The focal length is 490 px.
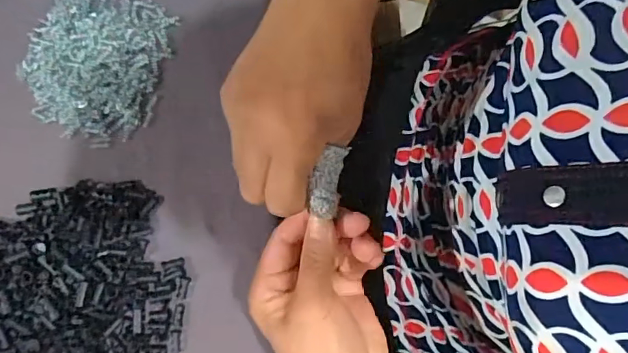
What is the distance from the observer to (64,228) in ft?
1.249

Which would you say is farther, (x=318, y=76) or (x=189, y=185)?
(x=189, y=185)

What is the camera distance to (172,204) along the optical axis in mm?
386

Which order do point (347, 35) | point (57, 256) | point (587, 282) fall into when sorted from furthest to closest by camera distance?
point (57, 256) → point (347, 35) → point (587, 282)

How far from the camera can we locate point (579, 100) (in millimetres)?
234

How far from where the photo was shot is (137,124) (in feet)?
1.286

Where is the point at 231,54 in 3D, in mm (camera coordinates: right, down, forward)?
(-66, -99, 399)

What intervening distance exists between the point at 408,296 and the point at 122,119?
28.0 cm

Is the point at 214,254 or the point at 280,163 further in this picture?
the point at 214,254

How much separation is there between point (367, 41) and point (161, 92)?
0.650 ft

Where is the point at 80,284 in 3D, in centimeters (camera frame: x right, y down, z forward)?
(-17.3, 8.0, 36.7)

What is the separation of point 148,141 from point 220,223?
0.086 m

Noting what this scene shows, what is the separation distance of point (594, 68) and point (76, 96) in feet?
1.162

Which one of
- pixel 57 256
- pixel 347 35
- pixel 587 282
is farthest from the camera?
pixel 57 256

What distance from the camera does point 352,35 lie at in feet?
0.836

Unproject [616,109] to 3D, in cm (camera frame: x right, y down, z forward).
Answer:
(14.0, -3.1, 22.2)

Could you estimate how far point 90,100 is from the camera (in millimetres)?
387

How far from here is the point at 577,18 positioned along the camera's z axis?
23.3 centimetres

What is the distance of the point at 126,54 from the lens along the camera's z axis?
15.37 inches

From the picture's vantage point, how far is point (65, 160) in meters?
0.397

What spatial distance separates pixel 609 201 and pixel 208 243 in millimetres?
275

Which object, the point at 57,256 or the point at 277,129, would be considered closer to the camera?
the point at 277,129

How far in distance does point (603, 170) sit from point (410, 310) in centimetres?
24.6
